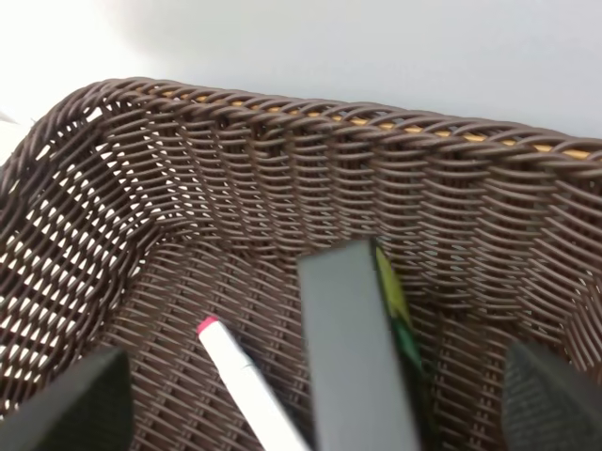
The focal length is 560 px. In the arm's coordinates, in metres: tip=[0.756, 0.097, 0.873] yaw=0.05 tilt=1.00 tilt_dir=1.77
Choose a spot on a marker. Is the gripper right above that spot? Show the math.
Marker: pixel (251, 394)
Going straight down, the gripper lands at: (366, 450)
Offset right in the image ~ -0.056 m
Offset up in the image ~ 0.038 m
Image right, in the arm's axes = (cos(yaw), sin(yaw)) = (cos(0.05), sin(0.05)) = (0.999, 0.050)
Image up, in the arm's axes = (-sin(yaw), cos(yaw)) = (-0.050, 0.999)
Move = offset right * image right + offset up * image up = -0.056 * (0.999, 0.050) + 0.038 * (-0.050, 0.999) = (-0.058, 0.035) m
Target = tip + move = (0.756, 0.097) + (-0.058, 0.035) = (0.698, 0.132) m
Length of the move = sqrt((-0.058)**2 + 0.035**2) = 0.068 m
Lined up (within 0.02 m)? 0.068 >= 0.02, so no
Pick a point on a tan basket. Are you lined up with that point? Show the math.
Tan basket: pixel (164, 204)
Going straight down, the gripper lands at: (366, 450)
Offset right in the image ~ -0.107 m
Offset up in the image ~ 0.144 m
Image right, in the arm's axes = (cos(yaw), sin(yaw)) = (cos(0.05), sin(0.05)) = (0.999, 0.050)
Image up, in the arm's axes = (-sin(yaw), cos(yaw)) = (-0.050, 0.999)
Move = offset right * image right + offset up * image up = -0.107 * (0.999, 0.050) + 0.144 * (-0.050, 0.999) = (-0.114, 0.139) m
Target = tip + move = (0.756, 0.097) + (-0.114, 0.139) = (0.642, 0.236) m
Length of the move = sqrt((-0.114)**2 + 0.139**2) = 0.180 m
Lined up (within 0.02 m)? 0.180 >= 0.02, so no
